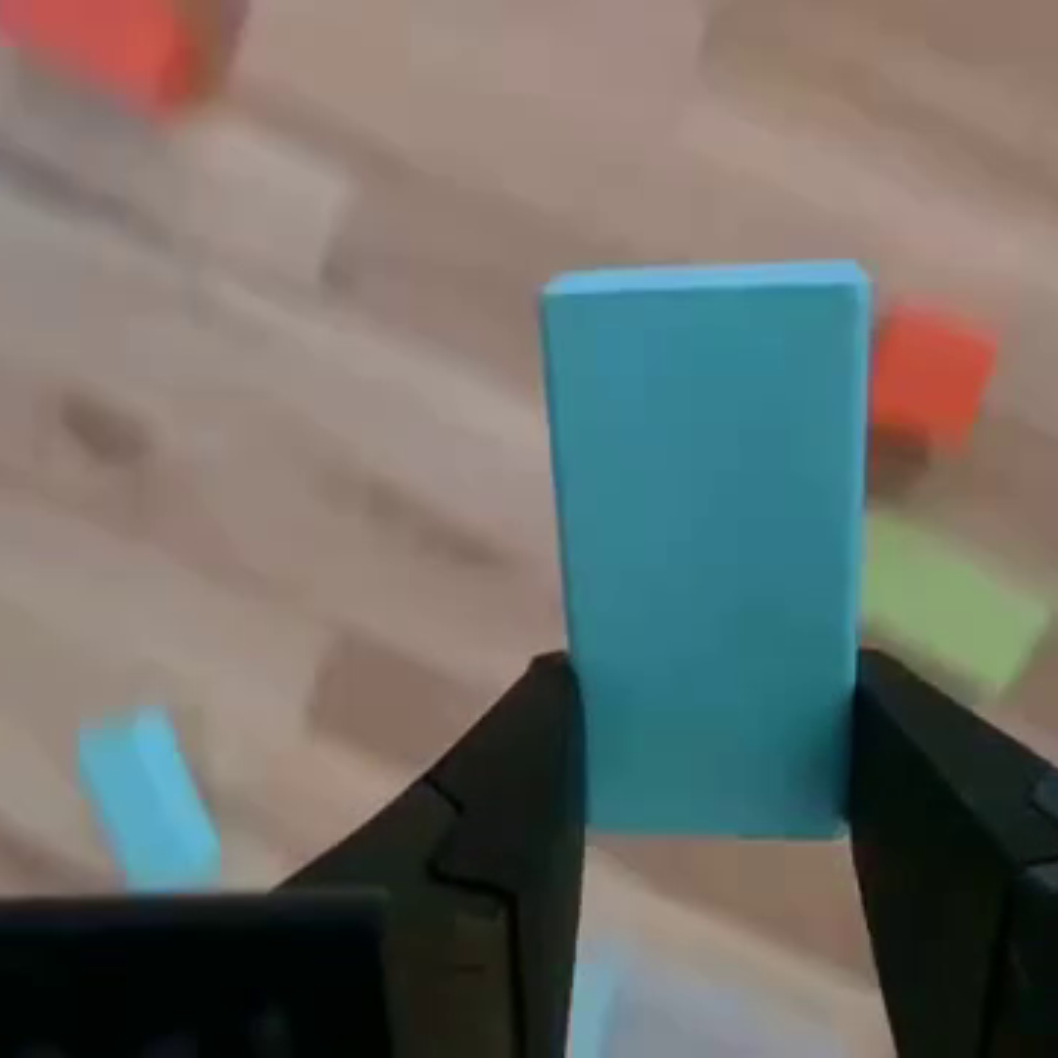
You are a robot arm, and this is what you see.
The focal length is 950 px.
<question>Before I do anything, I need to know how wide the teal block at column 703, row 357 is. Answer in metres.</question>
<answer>Probably around 0.028 metres.</answer>
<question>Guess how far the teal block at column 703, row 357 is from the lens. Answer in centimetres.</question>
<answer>Close to 8.5 centimetres.</answer>
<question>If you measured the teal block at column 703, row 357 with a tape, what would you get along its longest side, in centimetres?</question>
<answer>I'd guess 5.8 centimetres.</answer>
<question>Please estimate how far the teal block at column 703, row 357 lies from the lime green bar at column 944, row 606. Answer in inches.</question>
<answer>Looks like 8.3 inches.</answer>
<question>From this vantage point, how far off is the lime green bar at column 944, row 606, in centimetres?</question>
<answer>Depth: 27.3 centimetres.</answer>
